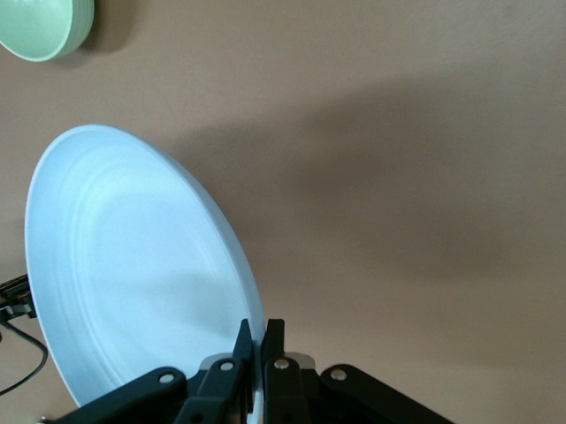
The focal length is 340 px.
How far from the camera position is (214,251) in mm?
190

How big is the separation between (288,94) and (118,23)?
0.208 m

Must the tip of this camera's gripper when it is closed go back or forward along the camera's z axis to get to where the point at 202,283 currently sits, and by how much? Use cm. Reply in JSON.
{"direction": "forward", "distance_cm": 3.6}

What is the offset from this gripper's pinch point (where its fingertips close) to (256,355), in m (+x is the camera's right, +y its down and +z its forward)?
(-0.001, -0.002, -0.026)

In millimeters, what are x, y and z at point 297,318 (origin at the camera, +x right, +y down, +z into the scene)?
(16, 137, 445)

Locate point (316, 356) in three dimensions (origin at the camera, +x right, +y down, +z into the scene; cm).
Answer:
(4.1, 19.0, 45.3)

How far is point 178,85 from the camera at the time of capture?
377 mm

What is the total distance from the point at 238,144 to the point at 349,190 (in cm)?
13.3

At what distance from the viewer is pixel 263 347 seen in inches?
5.33

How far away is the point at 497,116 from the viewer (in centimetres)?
29.2

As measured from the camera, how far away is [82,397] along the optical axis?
0.223 metres

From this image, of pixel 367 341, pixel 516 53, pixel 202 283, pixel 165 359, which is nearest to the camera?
pixel 202 283

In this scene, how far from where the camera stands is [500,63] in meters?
0.278

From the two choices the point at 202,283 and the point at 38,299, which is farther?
the point at 38,299

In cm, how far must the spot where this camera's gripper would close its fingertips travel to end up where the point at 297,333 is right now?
30.8

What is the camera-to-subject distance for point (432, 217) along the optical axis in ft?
1.123

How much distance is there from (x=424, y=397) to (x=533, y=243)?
23.8 centimetres

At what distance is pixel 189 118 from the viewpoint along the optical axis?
15.28 inches

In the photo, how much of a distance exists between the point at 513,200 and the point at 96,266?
350mm

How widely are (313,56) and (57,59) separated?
32.1cm

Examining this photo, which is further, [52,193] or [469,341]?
[469,341]

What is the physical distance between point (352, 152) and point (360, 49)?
0.308 ft

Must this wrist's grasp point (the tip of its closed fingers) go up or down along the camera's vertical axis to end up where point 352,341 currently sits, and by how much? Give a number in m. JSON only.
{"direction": "down", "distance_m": 0.102}

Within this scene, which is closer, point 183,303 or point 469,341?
point 183,303

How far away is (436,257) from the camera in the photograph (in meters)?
0.357

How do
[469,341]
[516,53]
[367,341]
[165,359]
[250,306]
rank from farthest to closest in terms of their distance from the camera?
[367,341]
[469,341]
[516,53]
[165,359]
[250,306]

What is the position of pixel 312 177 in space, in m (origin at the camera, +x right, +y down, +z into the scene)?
(0.029, -0.039, 0.366)
